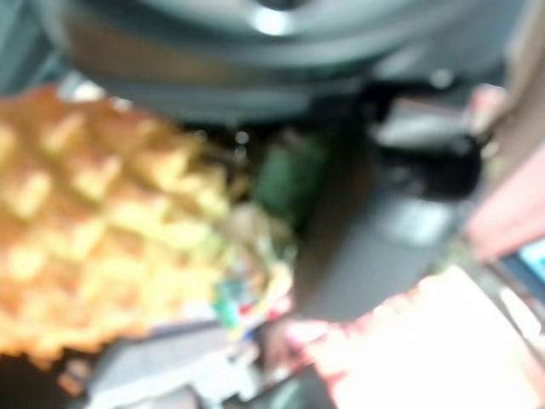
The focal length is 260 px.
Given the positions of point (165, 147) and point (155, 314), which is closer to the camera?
point (165, 147)

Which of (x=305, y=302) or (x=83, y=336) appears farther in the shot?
(x=83, y=336)

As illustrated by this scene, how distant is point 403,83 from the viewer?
0.150 feet

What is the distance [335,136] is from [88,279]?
0.288 feet

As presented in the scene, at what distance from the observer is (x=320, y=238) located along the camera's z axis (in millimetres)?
65

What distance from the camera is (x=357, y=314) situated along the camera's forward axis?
69 mm

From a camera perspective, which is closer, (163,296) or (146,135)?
(146,135)

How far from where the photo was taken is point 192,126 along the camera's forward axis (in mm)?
69

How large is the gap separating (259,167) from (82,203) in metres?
0.043

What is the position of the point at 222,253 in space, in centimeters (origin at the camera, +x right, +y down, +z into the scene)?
(-2.3, 1.4, 9.6)

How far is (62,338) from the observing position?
0.315 ft

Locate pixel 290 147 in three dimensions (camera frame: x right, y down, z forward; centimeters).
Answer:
(0.1, -1.7, 6.6)

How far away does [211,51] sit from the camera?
0.042m

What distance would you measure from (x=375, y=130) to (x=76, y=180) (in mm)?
68

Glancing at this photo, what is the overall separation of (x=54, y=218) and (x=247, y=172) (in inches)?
2.25

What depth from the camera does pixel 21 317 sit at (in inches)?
3.28

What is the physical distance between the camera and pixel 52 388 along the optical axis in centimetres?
12.2
